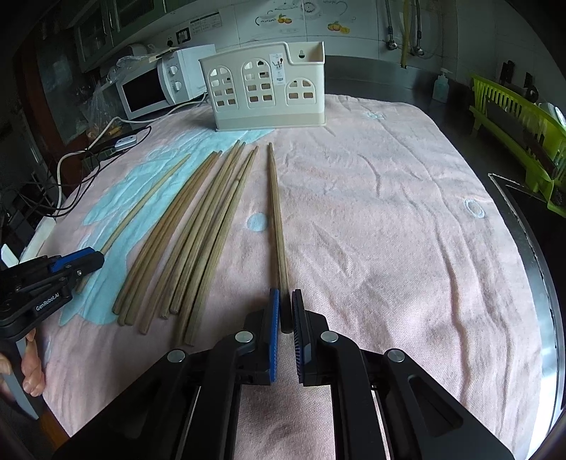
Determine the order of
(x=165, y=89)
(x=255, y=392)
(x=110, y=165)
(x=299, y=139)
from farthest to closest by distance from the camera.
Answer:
(x=165, y=89)
(x=110, y=165)
(x=299, y=139)
(x=255, y=392)

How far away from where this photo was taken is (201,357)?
0.070 metres

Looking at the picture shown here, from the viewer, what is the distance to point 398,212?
17.1 cm

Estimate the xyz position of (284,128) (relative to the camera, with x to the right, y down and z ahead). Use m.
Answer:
(0.003, -0.177, 0.311)

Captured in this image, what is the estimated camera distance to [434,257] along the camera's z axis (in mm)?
139

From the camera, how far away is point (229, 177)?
231 millimetres

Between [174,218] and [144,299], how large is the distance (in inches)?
3.42

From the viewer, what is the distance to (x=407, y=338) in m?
0.105

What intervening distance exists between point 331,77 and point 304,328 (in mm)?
1095

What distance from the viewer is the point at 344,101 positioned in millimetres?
400

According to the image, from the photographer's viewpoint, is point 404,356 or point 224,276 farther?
point 224,276

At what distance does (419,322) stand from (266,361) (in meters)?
0.101

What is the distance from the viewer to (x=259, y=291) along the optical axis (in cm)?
14.0

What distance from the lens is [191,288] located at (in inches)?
5.66

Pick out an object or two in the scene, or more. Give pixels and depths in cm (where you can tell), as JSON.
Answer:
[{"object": "soap bottle", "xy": [440, 88]}, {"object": "green dish rack", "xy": [545, 122]}, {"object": "cream holder", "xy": [269, 92], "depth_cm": 27.4}]

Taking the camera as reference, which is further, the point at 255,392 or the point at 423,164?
the point at 423,164

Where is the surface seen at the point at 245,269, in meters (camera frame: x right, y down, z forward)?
(-0.026, 0.020, 0.153)

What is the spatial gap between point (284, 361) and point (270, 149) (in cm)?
23.7
